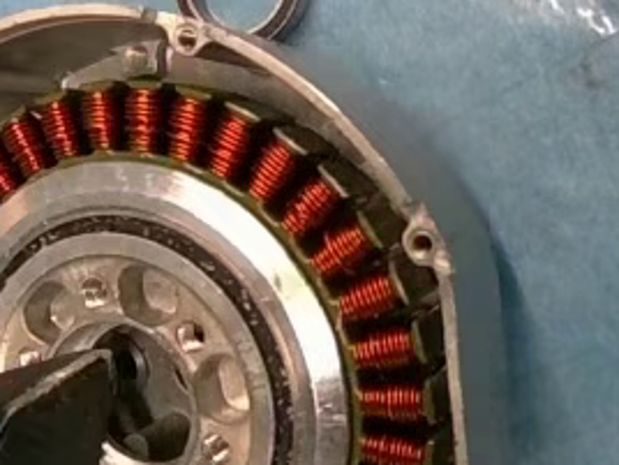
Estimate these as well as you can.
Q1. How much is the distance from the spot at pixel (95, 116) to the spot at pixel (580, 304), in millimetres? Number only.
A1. 67

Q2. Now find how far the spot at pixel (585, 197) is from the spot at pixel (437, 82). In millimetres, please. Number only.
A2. 26

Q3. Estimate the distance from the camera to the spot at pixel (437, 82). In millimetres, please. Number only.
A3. 126

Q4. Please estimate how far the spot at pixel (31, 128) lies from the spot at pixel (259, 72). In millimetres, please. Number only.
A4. 32

